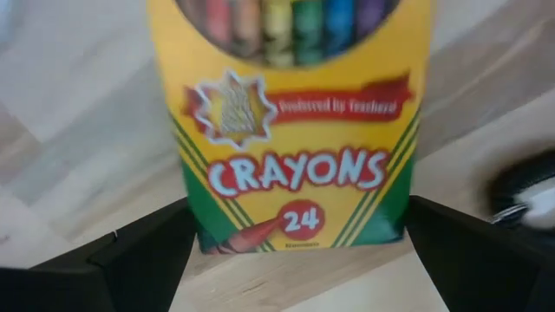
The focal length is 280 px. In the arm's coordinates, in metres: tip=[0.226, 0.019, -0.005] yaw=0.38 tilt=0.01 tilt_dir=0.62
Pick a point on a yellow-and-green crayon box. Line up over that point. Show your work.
Yellow-and-green crayon box: pixel (293, 74)
Spot straight below the gripper: (305, 207)
Error right in the picture ~ -0.007 m
Error up in the picture ~ 0.051 m
Picture right, in the arm's axes = (cos(yaw), sin(yaw)) = (cos(0.38), sin(0.38)) = (0.929, 0.371)
Picture up, in the arm's axes = (-sin(yaw), cos(yaw)) = (-0.371, 0.929)
Move = error right * picture right + error up * picture up = -0.007 * (0.929, 0.371) + 0.051 * (-0.371, 0.929) = (-0.025, 0.045) m
New position = tip + move = (0.226, 0.019) + (-0.025, 0.045) = (0.201, 0.064) m
Length of the move = sqrt((-0.025)**2 + 0.045**2) = 0.051 m
Already lined up (within 0.02 m)? 0.051 >= 0.02, so no
